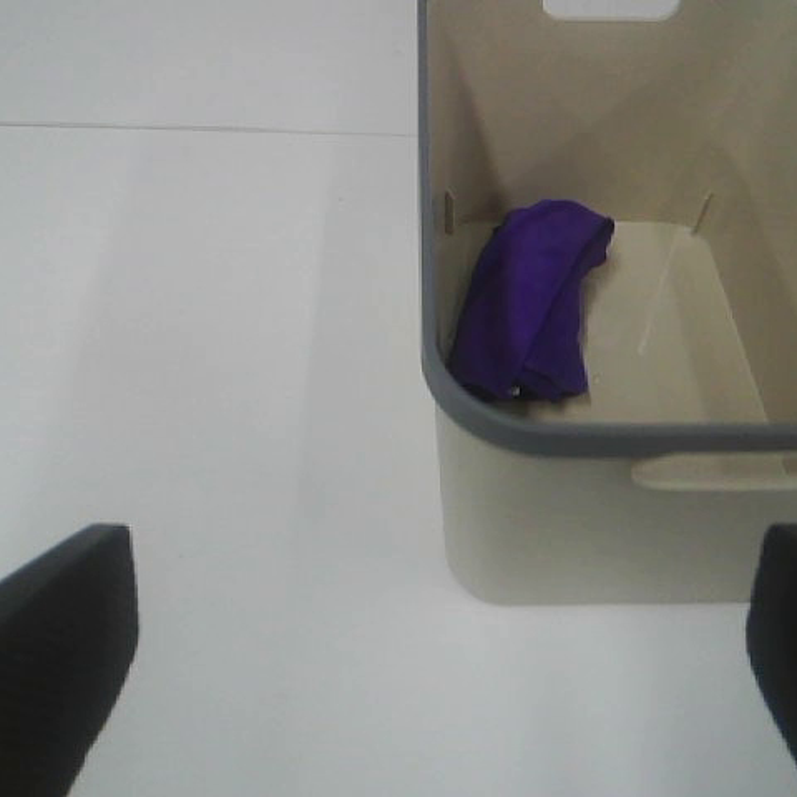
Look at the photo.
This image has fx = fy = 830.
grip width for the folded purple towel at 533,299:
81mm
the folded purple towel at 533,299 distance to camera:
540mm
